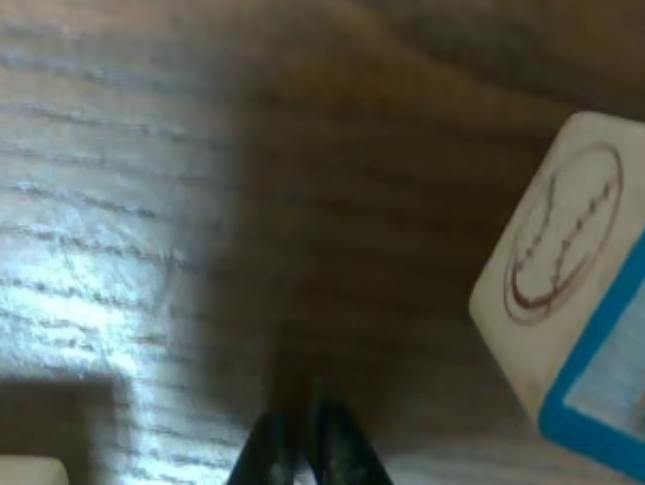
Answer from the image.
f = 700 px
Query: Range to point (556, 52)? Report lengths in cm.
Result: 8.5 centimeters
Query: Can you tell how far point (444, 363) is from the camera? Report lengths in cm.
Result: 9.6 centimeters
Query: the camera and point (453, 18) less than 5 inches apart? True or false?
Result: True
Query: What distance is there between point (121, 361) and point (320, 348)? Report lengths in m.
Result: 0.027 meters
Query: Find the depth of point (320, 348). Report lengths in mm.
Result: 95 millimeters
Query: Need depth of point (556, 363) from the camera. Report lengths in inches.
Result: 2.5 inches
